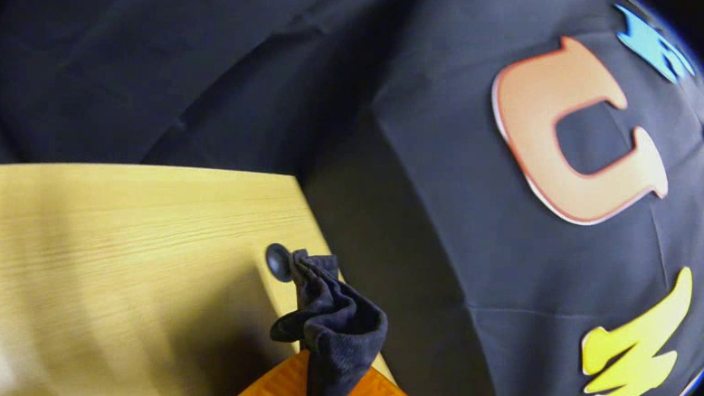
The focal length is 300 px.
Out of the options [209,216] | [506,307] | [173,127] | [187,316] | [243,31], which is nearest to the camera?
[187,316]

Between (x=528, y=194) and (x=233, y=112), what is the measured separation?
52.2 cm

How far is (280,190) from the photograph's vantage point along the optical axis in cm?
46.2

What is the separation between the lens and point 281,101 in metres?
0.495

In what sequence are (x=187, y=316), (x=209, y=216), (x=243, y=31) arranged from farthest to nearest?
(x=243, y=31) > (x=209, y=216) > (x=187, y=316)

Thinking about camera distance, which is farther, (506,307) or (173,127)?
(173,127)

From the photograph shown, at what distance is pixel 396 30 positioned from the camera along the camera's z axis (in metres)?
0.395

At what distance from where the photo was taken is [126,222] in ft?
0.615

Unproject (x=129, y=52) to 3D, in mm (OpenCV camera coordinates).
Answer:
(-370, -314, 333)

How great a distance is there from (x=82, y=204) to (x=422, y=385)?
0.552 metres

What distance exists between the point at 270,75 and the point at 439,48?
29.2cm

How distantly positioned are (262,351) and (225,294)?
0.256ft

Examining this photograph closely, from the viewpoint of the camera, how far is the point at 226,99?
48.7 cm

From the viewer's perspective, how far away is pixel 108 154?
44.6 centimetres

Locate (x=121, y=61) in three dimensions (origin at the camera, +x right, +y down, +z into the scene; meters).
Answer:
(-0.390, -0.303, 0.336)

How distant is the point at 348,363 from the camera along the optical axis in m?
0.095

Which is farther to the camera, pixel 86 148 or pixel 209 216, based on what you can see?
pixel 86 148

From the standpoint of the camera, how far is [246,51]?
0.418 metres

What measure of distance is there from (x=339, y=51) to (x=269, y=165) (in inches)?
10.98

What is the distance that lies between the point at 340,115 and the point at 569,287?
1.507 ft

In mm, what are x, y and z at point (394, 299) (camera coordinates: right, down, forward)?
(70, 177, 421)

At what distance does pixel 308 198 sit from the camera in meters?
0.518

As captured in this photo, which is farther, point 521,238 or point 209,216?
point 521,238
